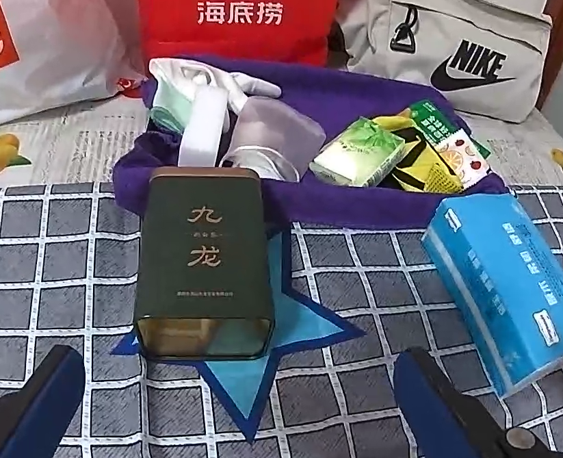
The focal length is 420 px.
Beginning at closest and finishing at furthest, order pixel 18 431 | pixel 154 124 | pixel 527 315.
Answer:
pixel 18 431 → pixel 527 315 → pixel 154 124

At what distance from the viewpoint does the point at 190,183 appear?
28.2 centimetres

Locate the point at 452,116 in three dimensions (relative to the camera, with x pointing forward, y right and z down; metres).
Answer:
(0.451, 0.201, -0.130)

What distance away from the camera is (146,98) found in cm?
42.7

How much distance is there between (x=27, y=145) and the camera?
37.5 cm

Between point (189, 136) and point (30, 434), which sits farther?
point (189, 136)

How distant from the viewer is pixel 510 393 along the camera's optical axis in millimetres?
268

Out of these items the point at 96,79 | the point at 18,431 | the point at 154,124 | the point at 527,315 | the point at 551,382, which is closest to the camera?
the point at 18,431

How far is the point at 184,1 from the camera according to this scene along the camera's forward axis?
0.406 metres

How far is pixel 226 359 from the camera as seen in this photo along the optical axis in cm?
27.0

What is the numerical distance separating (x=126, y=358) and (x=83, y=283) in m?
0.068

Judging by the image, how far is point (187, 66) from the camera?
402 millimetres

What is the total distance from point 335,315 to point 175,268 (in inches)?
4.94

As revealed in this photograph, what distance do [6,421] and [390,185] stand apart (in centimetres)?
36.5

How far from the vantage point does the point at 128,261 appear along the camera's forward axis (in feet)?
0.985

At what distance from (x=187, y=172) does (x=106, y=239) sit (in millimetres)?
86

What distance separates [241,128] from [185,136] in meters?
0.078

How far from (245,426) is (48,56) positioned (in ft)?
1.206

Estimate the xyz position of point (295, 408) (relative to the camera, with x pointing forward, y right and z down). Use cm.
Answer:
(25.2, 1.1, 11.4)

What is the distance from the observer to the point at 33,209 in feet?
0.994

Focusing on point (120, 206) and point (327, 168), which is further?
point (327, 168)

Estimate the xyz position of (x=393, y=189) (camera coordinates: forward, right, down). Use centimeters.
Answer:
(34.5, 9.5, -3.3)

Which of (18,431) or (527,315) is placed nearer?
(18,431)
